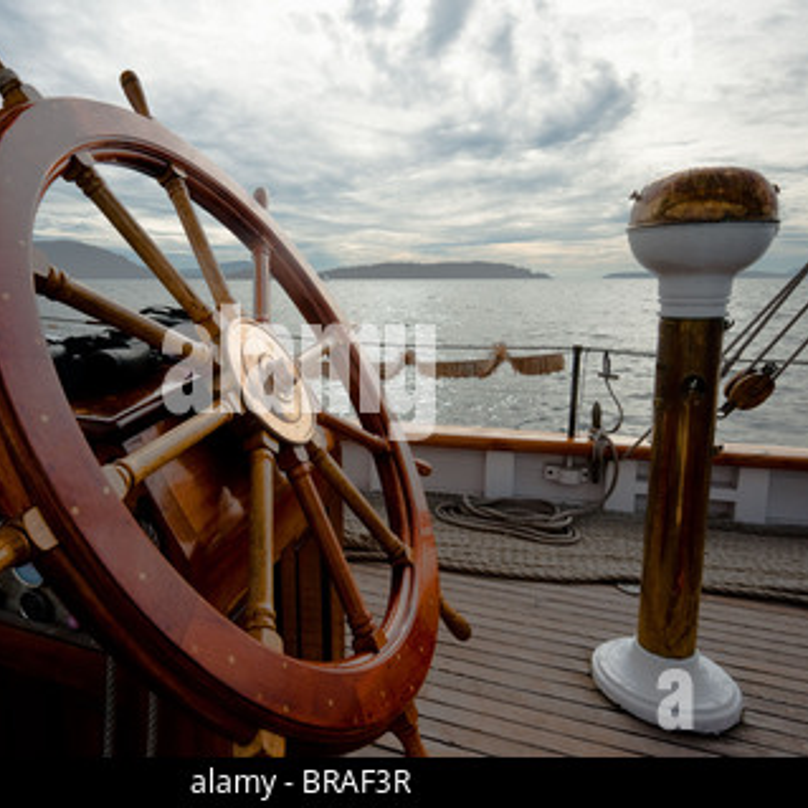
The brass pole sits 1.78 m from the camera.
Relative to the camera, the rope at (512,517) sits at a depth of 2.98 m.
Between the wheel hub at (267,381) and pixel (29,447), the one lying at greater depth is the wheel hub at (267,381).
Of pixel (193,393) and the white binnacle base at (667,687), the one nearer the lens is pixel (193,393).
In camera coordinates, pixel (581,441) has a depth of 3.15 m.
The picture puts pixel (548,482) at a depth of 3.22 m.
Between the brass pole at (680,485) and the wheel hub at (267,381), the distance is 1.13 m.
